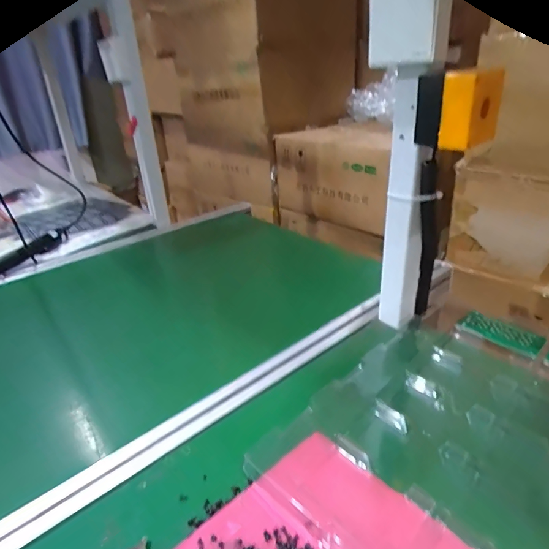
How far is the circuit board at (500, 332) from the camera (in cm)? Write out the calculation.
Endpoints: (462, 317), (541, 349)
Real size: about 12.3 cm
Size in pixels = sqrt((541 - 462)^2 + (349 - 317)^2) = 85 px
Focal length: about 400 px
Distance = focal length * real size / size in pixels = 400 * 12.3 / 85 = 57.9 cm
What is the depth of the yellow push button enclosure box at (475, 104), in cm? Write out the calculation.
Endpoints: (464, 69), (464, 152)
Real size: about 9.0 cm
Size in pixels = 152 - 69 = 83 px
Distance = focal length * real size / size in pixels = 400 * 9.0 / 83 = 43.4 cm
